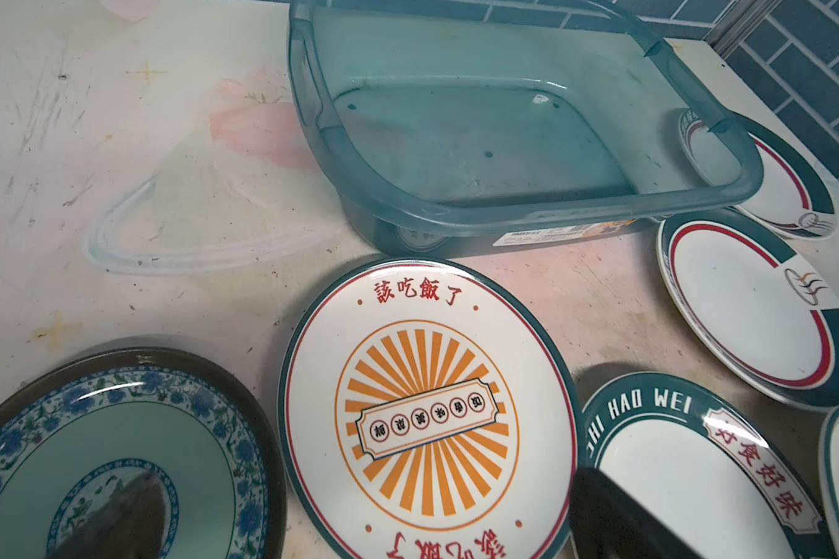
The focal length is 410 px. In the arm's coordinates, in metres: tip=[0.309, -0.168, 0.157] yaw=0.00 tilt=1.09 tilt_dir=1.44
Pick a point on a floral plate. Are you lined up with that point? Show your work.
Floral plate: pixel (140, 410)
Spot straight below the gripper: (297, 517)
Gap right in the picture ≈ -0.089 m
Gap up in the picture ≈ 0.045 m
Picture right, in the arm's axes = (cos(yaw), sin(yaw)) = (cos(0.00), sin(0.00)) = (1.000, 0.000)
Picture up, in the arm's axes = (-sin(yaw), cos(yaw)) = (0.000, 1.000)
Move = gap right * picture right + gap up * picture up = -0.089 * (1.000, 0.000) + 0.045 * (0.000, 1.000) = (-0.089, 0.045) m
New position = tip + move = (0.309, -0.168) + (-0.089, 0.045) = (0.220, -0.123) m
Distance to move = sqrt((-0.089)^2 + 0.045^2) = 0.100 m
Lined up (within 0.02 m)? 0.100 >= 0.02, so no
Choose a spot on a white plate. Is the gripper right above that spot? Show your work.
White plate: pixel (428, 407)
Spot straight below the gripper: (297, 517)
Gap right in the picture ≈ 0.075 m
Gap up in the picture ≈ 0.054 m
Picture right, in the arm's axes = (cos(yaw), sin(yaw)) = (cos(0.00), sin(0.00)) = (1.000, 0.000)
Picture up, in the arm's axes = (-sin(yaw), cos(yaw)) = (0.000, 1.000)
Move = gap right * picture right + gap up * picture up = 0.075 * (1.000, 0.000) + 0.054 * (0.000, 1.000) = (0.075, 0.054) m
New position = tip + move = (0.309, -0.168) + (0.075, 0.054) = (0.384, -0.114) m
Distance to move = sqrt(0.075^2 + 0.054^2) = 0.092 m
Lined up (within 0.02 m)? 0.092 >= 0.02, so no
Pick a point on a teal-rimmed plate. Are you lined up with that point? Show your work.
Teal-rimmed plate: pixel (671, 441)
Spot straight below the gripper: (297, 517)
Gap right in the picture ≈ 0.245 m
Gap up in the picture ≈ 0.041 m
Picture right, in the arm's axes = (cos(yaw), sin(yaw)) = (cos(0.00), sin(0.00)) = (1.000, 0.000)
Picture up, in the arm's axes = (-sin(yaw), cos(yaw)) = (0.000, 1.000)
Move = gap right * picture right + gap up * picture up = 0.245 * (1.000, 0.000) + 0.041 * (0.000, 1.000) = (0.245, 0.041) m
New position = tip + move = (0.309, -0.168) + (0.245, 0.041) = (0.554, -0.127) m
Distance to move = sqrt(0.245^2 + 0.041^2) = 0.248 m
Lined up (within 0.02 m)? 0.248 >= 0.02, so no
